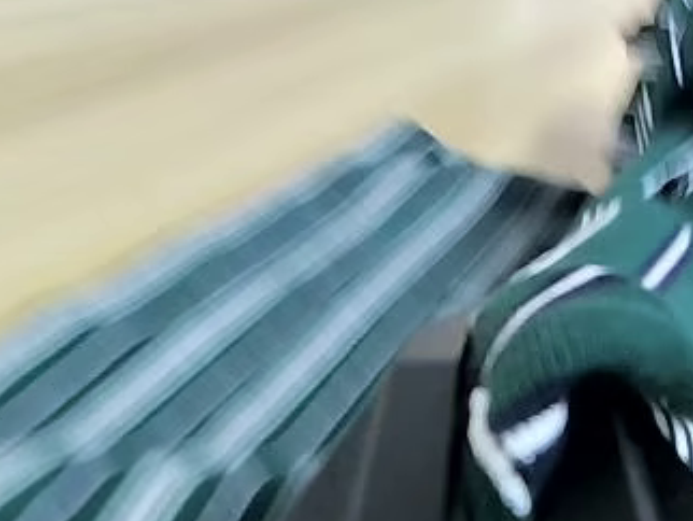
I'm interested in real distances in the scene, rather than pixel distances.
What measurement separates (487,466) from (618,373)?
0.017m

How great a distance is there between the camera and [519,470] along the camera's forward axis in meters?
0.057

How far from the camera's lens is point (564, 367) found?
6.0 cm

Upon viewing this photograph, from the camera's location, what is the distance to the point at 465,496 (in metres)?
0.058

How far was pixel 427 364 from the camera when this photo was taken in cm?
7.2

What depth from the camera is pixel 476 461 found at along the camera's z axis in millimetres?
59

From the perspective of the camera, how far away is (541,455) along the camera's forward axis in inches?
2.30

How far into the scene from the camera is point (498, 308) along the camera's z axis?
0.227 feet

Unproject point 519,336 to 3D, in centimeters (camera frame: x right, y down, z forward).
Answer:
(1.7, 0.7, 6.1)

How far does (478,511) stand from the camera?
0.189 ft

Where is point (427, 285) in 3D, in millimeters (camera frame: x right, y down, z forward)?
(30, 9, 242)

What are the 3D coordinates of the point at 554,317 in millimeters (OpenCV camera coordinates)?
(20, 5, 60)

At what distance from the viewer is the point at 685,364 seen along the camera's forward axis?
6.2 cm
